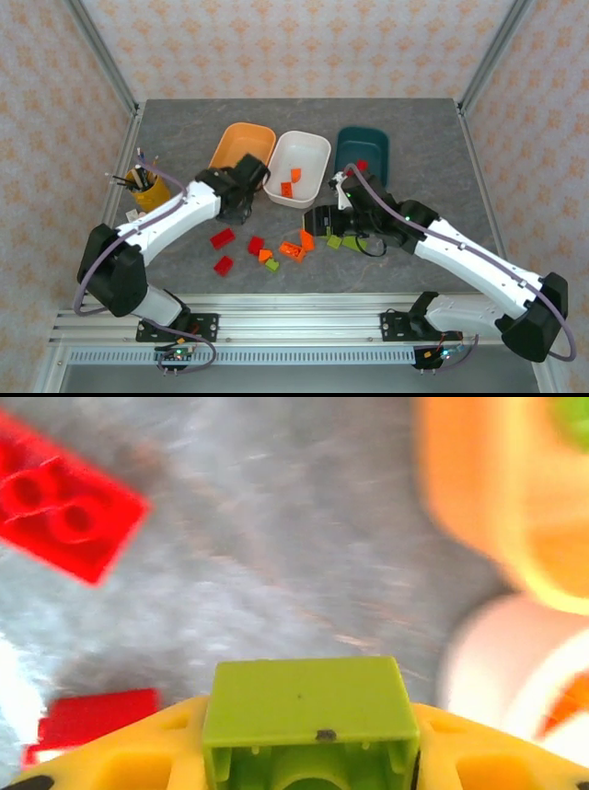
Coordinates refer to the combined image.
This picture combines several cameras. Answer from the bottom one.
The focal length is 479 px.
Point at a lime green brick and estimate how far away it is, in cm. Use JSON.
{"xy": [310, 740], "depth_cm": 6.3}
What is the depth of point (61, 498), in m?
0.148
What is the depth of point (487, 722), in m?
0.187
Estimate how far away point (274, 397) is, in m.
0.178
